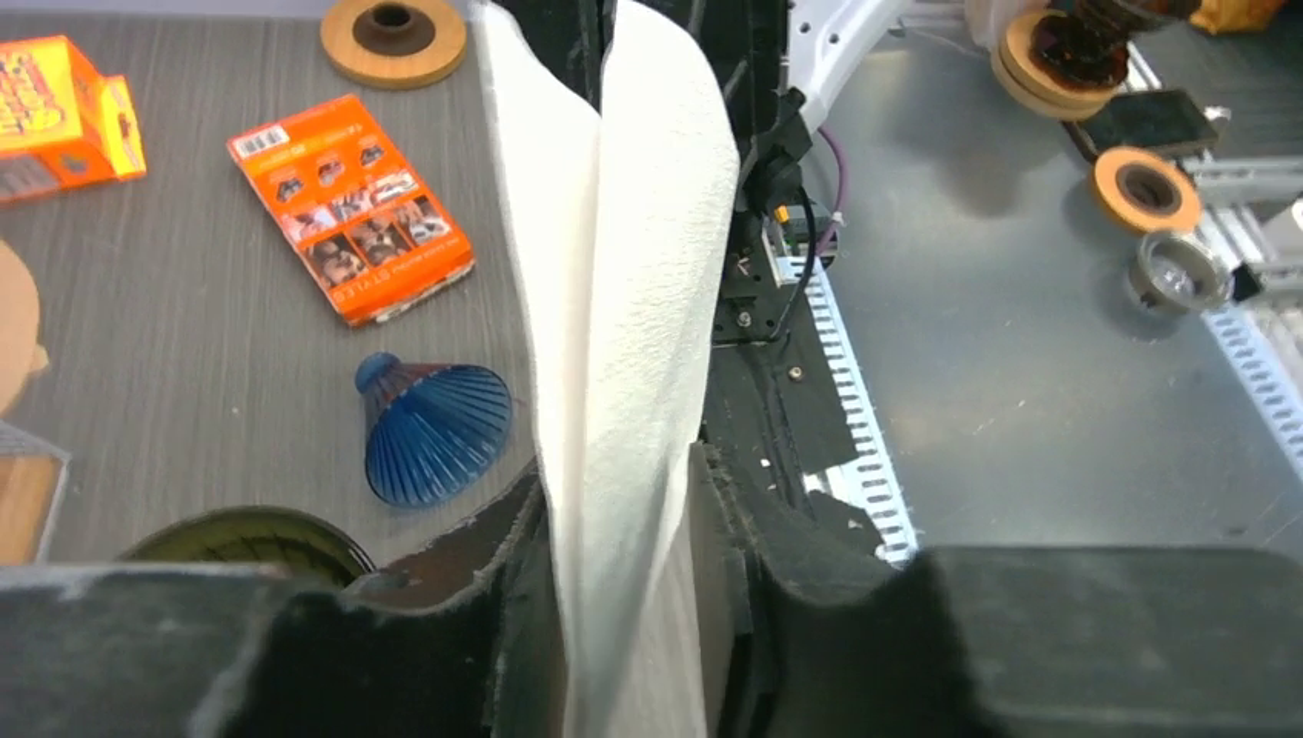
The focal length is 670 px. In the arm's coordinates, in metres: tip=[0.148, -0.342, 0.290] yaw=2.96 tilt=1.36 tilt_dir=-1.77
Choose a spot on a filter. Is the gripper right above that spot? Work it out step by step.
Filter: at (437, 403)
Spot straight below the gripper: (592, 618)
Error right in the image ≈ -0.100 m
Error up in the image ≈ 0.117 m
Image right, in the arm's axes = (cos(yaw), sin(yaw)) = (cos(2.96), sin(2.96)) = (-0.984, 0.181)
Image up, in the arm's axes = (-sin(yaw), cos(yaw)) = (-0.181, -0.984)
Move = error right × image right + error up × image up = -0.100 × (-0.984, 0.181) + 0.117 × (-0.181, -0.984) = (0.077, -0.133) m
New position = tip + move = (0.148, -0.342) + (0.077, -0.133) = (0.225, -0.475) m
Length of the move = √(0.077² + (-0.133)²) = 0.154 m
Lined up (within 0.02 m)? 0.154 ≥ 0.02, so no
